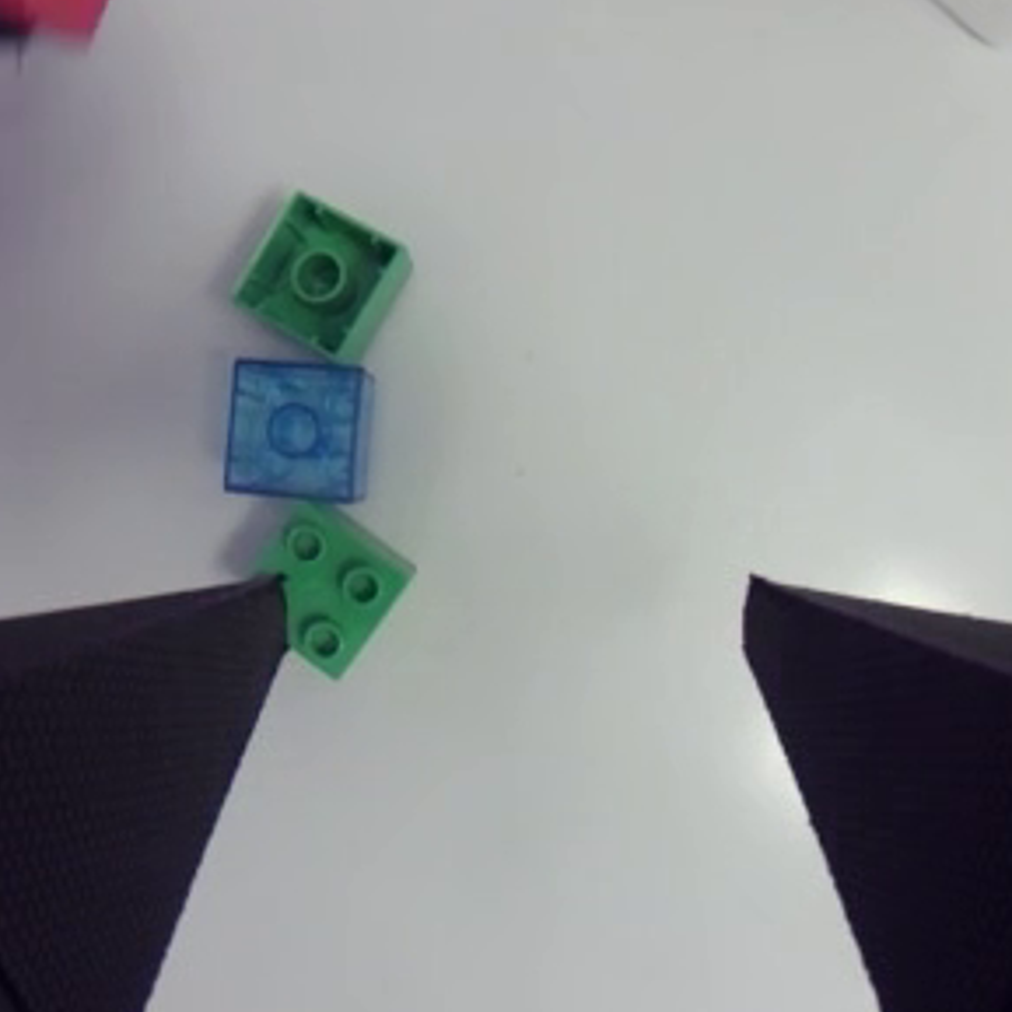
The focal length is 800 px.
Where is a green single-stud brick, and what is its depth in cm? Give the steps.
Position in the image: (327, 274)
Opposite edges: (291, 338), (356, 221)
Span in the image = sqrt((356 - 291)^2 + (338 - 221)^2) = 134 px
True span: about 3.3 cm
Distance from the camera = focal length * true span / span in the image = 800 * 3.3 / 134 = 19.7 cm
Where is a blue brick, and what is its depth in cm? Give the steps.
Position in the image: (295, 453)
Opposite edges: (294, 494), (303, 365)
Span in the image = sqrt((303 - 294)^2 + (494 - 365)^2) = 129 px
True span: about 3.0 cm
Distance from the camera = focal length * true span / span in the image = 800 * 3.0 / 129 = 18.6 cm
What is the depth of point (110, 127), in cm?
20.7
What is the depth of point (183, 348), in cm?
20.2
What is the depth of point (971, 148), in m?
0.215
